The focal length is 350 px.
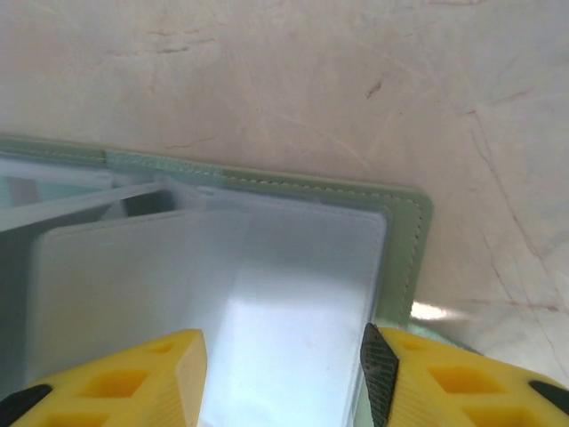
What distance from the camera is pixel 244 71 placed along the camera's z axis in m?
0.095

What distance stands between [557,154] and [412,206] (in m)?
0.035

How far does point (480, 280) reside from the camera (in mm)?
97

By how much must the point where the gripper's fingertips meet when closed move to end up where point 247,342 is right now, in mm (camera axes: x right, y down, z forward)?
(-13, 10, 30)

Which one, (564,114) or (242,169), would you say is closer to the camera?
(564,114)

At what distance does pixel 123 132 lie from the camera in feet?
0.364

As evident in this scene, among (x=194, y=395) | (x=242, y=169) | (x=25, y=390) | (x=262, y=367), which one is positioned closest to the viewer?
(x=25, y=390)

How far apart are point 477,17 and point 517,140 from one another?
0.030 metres

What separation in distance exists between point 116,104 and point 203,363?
8.1 centimetres

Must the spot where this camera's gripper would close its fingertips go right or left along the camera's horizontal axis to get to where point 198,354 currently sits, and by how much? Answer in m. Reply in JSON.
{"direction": "left", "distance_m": 0.022}

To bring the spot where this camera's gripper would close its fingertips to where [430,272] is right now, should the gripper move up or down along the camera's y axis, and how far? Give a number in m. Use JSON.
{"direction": "up", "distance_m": 0.018}

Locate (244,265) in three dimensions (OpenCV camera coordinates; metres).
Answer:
(-0.011, 0.016, 0.113)

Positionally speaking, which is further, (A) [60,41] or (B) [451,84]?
(A) [60,41]

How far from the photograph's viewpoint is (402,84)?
0.086m

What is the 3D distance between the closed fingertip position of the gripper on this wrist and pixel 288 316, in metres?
0.023

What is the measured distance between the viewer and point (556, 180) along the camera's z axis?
84 mm

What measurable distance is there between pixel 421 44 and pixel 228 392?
130 mm

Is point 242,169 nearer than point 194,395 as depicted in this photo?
No

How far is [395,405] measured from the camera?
0.228ft

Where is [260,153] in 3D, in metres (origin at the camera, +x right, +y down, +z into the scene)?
(-0.006, -0.018, 0.101)

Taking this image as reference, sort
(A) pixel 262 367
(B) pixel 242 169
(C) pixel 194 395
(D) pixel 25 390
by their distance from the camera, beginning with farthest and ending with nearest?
(A) pixel 262 367 → (B) pixel 242 169 → (C) pixel 194 395 → (D) pixel 25 390

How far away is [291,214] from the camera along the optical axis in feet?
0.344

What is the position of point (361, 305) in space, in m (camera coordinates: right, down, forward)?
(0.025, 0.028, 0.109)

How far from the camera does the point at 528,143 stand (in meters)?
0.083

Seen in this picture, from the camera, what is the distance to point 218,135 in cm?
10.3
